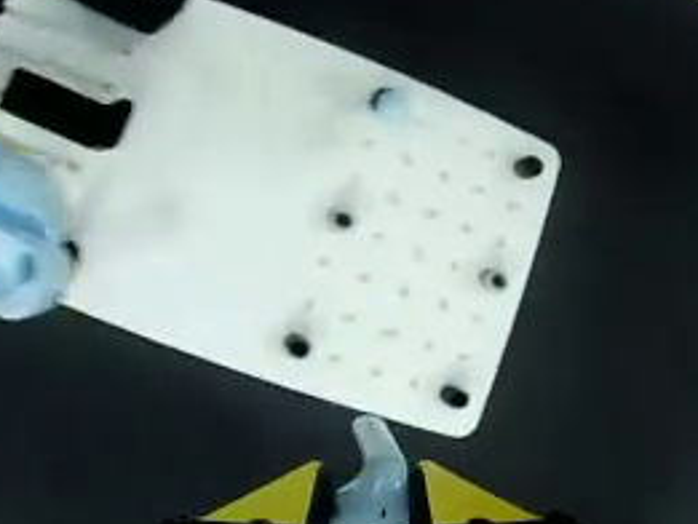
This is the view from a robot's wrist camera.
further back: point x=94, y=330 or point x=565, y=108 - Point x=565, y=108
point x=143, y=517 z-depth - 9.8 in
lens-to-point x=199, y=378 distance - 10.0 in
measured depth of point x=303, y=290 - 10.2 in
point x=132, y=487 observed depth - 9.7 in
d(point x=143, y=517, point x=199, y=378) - 3.1 in
